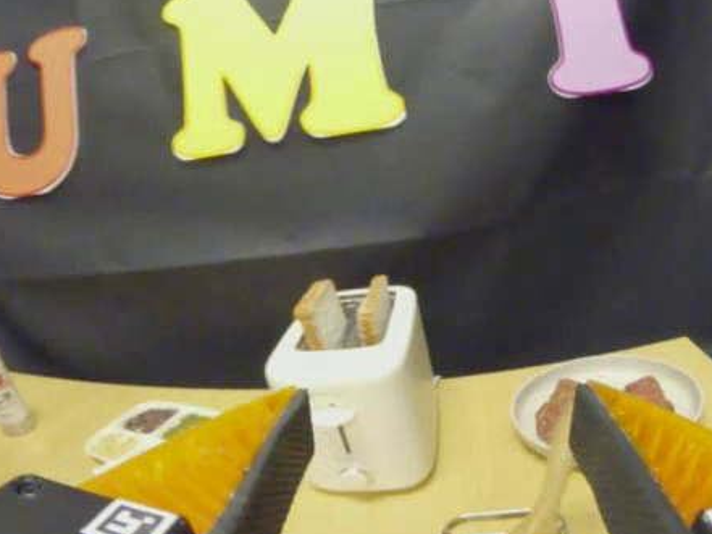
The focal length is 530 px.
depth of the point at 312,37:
695 mm
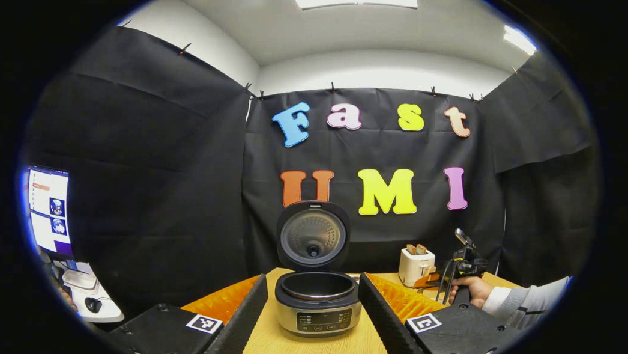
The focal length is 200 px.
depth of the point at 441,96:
1052 mm
